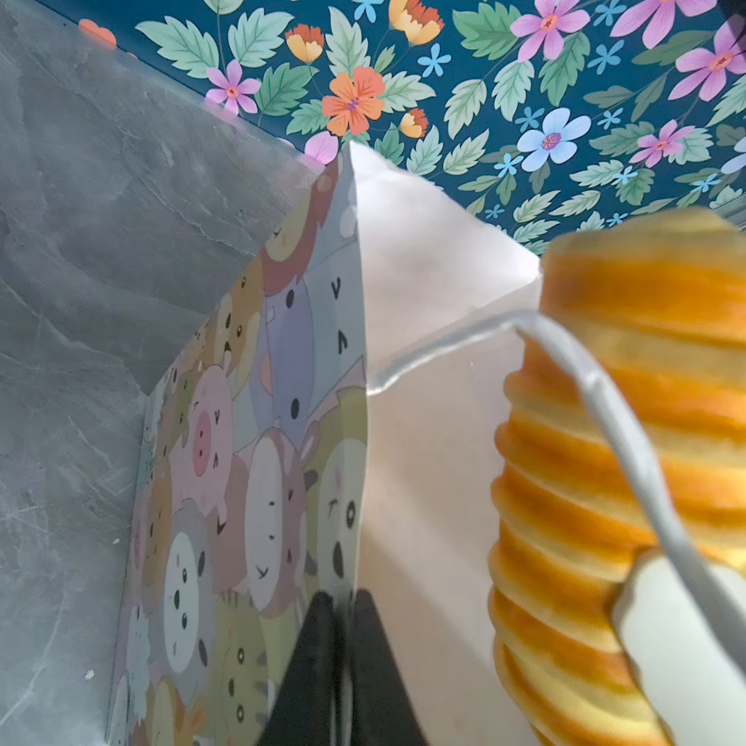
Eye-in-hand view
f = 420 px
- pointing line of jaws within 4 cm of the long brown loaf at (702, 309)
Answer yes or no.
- No
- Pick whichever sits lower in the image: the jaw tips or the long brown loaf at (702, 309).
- The jaw tips
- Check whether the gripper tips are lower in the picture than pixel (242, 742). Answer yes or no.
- No
